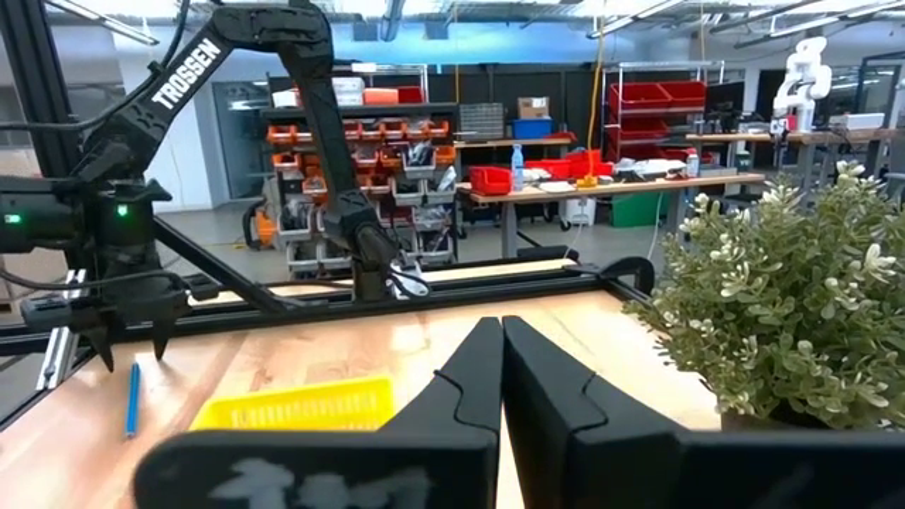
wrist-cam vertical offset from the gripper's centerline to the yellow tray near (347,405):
Down: 20 centimeters.
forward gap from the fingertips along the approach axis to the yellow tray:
22 centimeters.
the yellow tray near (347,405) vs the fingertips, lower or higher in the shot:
Lower.
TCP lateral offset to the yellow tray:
Left: 10 centimeters.
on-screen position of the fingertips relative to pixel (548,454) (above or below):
Above.
